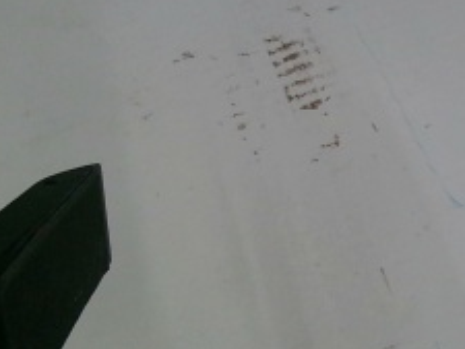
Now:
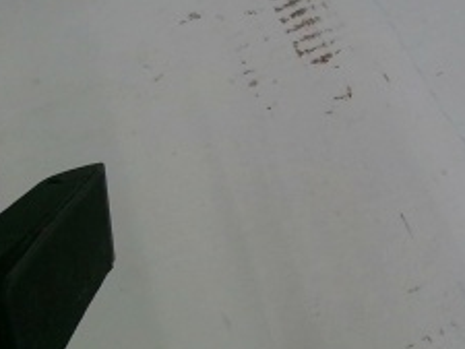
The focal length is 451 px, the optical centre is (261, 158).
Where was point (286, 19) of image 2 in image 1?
[278, 63]
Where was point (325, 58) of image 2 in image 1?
[314, 105]
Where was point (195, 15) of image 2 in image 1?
[188, 54]
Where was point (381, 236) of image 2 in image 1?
[359, 290]
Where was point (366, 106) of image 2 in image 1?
[353, 155]
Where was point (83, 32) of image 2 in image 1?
[77, 66]
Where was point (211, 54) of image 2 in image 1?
[202, 95]
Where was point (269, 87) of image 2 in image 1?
[257, 131]
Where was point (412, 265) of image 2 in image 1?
[389, 322]
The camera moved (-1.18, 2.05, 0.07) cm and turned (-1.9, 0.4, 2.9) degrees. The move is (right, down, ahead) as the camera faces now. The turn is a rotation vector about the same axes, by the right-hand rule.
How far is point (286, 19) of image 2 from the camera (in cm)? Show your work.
In image 1: (278, 63)
Lens distortion: small
Corrected for the turn = (278, 63) rotated by (1.9, -0.4, -2.9) degrees = (270, 47)
Disparity in y = 47 - 19 = 28 px
Pixels from centre = 47 - 158 = -111 px
Depth = (focal length × move down - pixels from centre × move ahead) / disparity = (451 × 2.05 - (-111) × 0.07) / 28 = (924.55 - (-7.77)) / 28 = 932.32 / 28 = 33.3 cm
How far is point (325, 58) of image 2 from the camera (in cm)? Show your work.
In image 1: (314, 105)
Lens distortion: small
Corrected for the turn = (314, 105) rotated by (1.9, -0.4, -2.9) degrees = (308, 87)
Disparity in y = 87 - 58 = 29 px
Pixels from centre = 87 - 158 = -71 px
Depth = (focal length × move down - pixels from centre × move ahead) / disparity = (451 × 2.05 - (-71) × 0.07) / 29 = (924.55 - (-4.97)) / 29 = 929.52 / 29 = 32.1 cm
